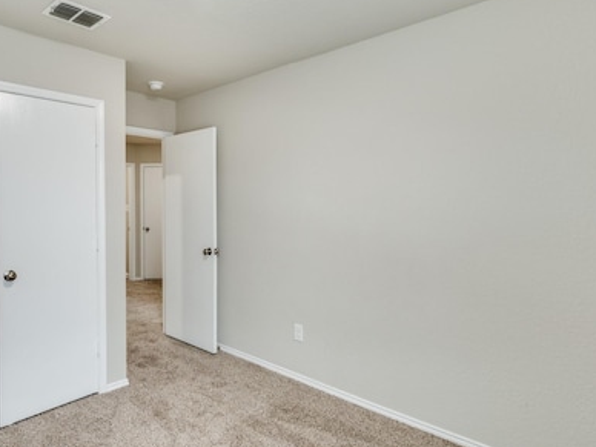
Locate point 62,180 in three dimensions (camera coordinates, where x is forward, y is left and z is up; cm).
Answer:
(255, 165, 30)

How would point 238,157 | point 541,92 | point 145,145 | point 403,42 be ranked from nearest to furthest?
point 541,92
point 403,42
point 238,157
point 145,145

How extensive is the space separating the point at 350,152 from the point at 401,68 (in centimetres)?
64

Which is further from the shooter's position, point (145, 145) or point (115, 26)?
point (145, 145)

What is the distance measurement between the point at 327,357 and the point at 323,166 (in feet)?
4.73

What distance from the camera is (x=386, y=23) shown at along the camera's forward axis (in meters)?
2.53

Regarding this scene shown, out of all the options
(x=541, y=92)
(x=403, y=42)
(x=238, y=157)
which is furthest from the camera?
(x=238, y=157)

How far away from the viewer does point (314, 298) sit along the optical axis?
10.4ft

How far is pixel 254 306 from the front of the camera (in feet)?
11.7

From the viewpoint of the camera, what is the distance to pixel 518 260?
231cm

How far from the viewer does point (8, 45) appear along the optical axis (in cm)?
227

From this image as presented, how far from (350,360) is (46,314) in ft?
7.04

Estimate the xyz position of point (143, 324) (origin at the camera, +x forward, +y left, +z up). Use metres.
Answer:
(4.45, 1.82, -1.17)

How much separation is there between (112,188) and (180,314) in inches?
65.2

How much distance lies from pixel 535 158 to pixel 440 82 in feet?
2.27

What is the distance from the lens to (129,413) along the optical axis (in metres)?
2.57

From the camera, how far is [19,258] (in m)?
2.37

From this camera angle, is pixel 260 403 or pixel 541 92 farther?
pixel 260 403

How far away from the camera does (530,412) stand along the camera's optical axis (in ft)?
7.55

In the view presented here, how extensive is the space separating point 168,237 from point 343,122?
2.19 m

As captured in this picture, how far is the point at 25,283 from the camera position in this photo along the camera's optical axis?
2401mm

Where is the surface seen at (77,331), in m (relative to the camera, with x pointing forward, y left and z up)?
(2.67, 1.58, -0.77)

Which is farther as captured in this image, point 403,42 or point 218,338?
point 218,338
